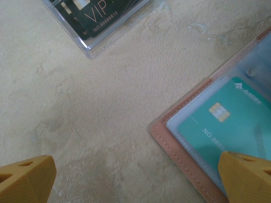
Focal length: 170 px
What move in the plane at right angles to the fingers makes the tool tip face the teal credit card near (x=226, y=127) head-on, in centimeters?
5.6 cm to the right, 1.3 cm up.
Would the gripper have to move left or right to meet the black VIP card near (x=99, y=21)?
Left.
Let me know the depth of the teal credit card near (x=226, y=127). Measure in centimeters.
10.0 cm.
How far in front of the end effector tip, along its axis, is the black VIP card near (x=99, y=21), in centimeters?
8.0 cm.
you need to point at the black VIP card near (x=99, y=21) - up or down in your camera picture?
Up.
